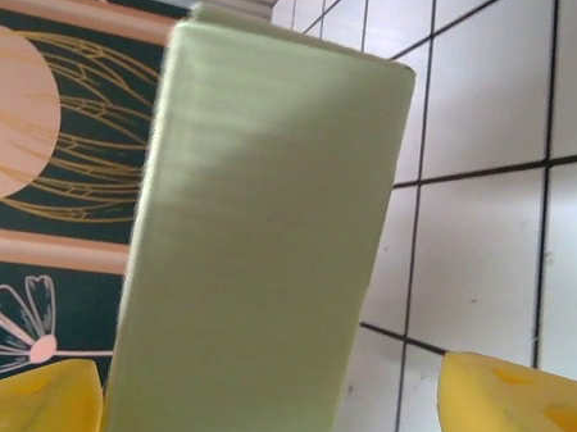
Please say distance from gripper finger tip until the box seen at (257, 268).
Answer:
~24 millimetres
